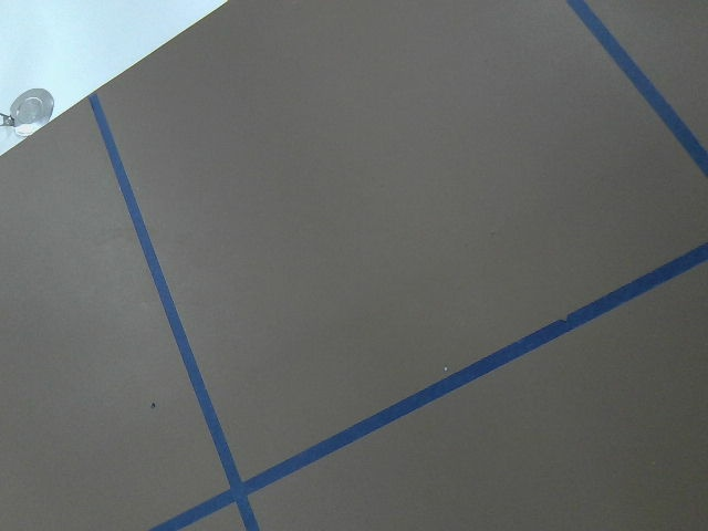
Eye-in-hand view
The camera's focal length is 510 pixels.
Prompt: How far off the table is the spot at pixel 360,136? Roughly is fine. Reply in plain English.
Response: Relative to the table, the height of the spot at pixel 360,136 is 0 millimetres.

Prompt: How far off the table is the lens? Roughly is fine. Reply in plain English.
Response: The camera is 377 millimetres above the table.

